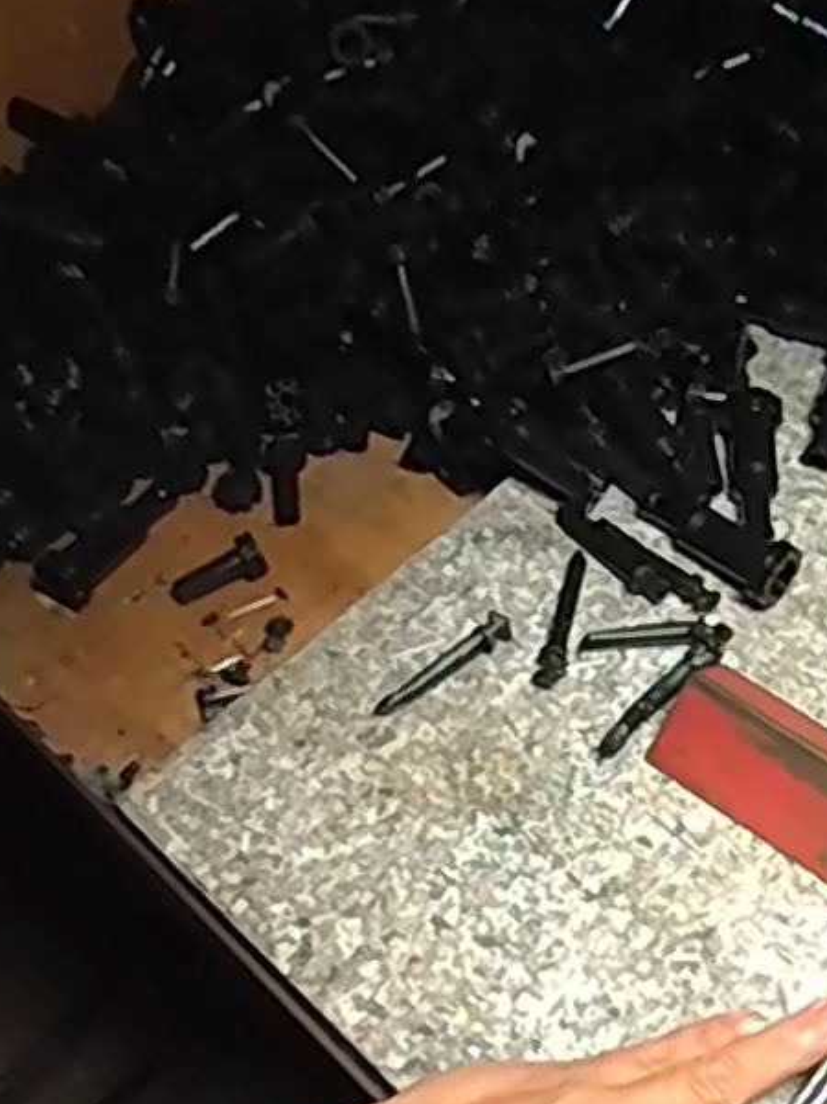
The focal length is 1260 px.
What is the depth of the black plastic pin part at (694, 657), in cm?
45.0
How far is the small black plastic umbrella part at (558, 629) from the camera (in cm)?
47.1
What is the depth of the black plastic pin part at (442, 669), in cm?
45.8
